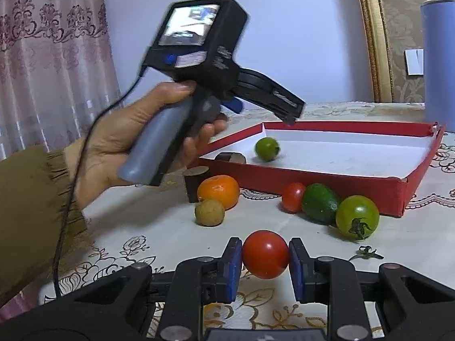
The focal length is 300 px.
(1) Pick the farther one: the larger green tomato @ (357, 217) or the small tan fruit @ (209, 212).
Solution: The small tan fruit.
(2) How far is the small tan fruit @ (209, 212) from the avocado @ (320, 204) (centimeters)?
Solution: Approx. 10 centimeters.
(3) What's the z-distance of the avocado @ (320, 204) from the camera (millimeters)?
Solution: Approx. 249 millimeters.
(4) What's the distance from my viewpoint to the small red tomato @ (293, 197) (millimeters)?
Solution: Approx. 278 millimeters.
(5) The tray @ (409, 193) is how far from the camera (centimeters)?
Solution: Approx. 24 centimeters.
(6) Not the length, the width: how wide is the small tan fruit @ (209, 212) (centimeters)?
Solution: Approx. 3 centimeters.
